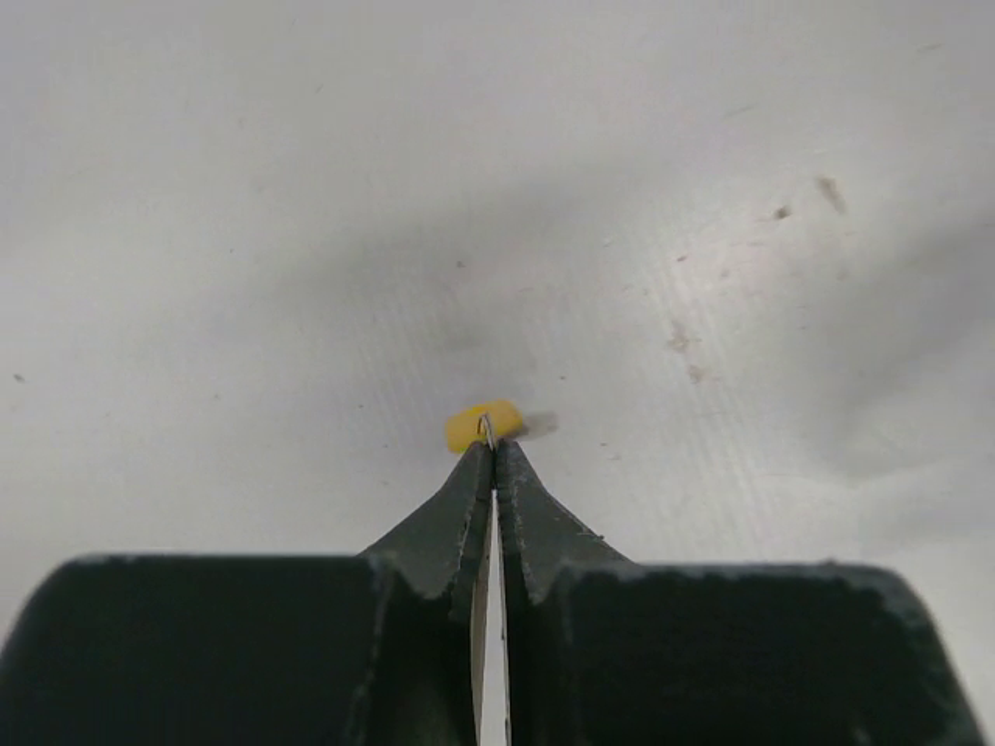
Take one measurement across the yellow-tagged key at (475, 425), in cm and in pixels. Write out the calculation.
Real size: about 2.8 cm
Edges: (446, 437), (516, 411)
Size in pixels = sqrt((516 - 446)^2 + (437 - 411)^2) = 75 px
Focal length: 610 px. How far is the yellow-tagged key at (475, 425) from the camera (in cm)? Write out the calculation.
Depth = focal length * real size / size in pixels = 610 * 2.8 / 75 = 22.8 cm
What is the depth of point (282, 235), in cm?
22.7
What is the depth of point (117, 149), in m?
0.232
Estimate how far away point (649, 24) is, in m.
0.199
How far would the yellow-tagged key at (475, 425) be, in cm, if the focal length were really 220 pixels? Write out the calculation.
Depth = focal length * real size / size in pixels = 220 * 2.8 / 75 = 8.2 cm
